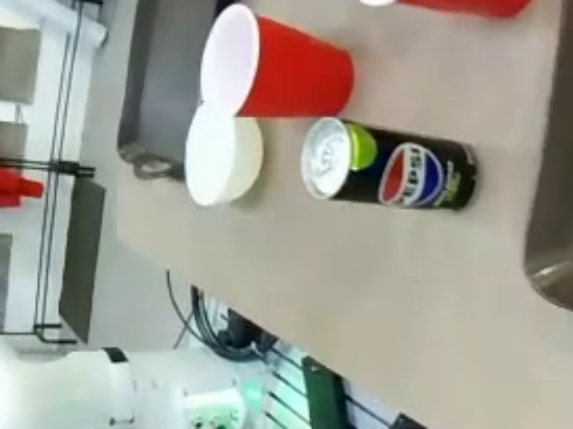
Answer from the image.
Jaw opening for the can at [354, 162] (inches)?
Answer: 1.8
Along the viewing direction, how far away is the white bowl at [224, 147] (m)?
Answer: 0.761
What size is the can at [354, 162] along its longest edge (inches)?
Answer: 4.8
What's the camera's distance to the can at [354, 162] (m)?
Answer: 0.451
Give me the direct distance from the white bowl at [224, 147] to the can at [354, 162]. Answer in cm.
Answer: 33.0
